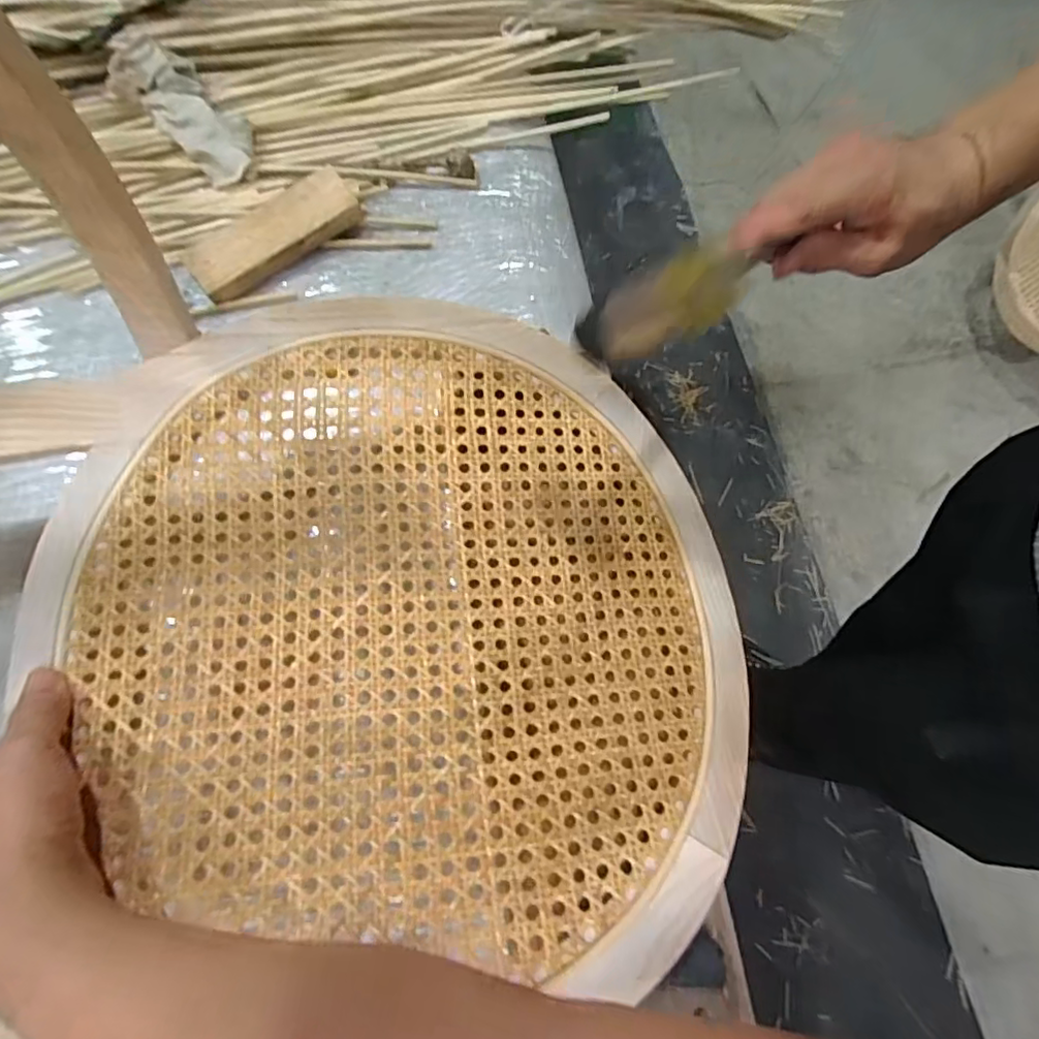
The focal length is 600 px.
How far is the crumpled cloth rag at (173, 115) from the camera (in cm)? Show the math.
Opposite edges: (110, 39), (249, 167)
Real size ≈ 18.7 cm
Size in the image = √((249 - 110)² + (167 - 39)²) = 189 px
Depth = focal length × real size / size in the image = 600 × 18.7 / 189 = 59.4 cm
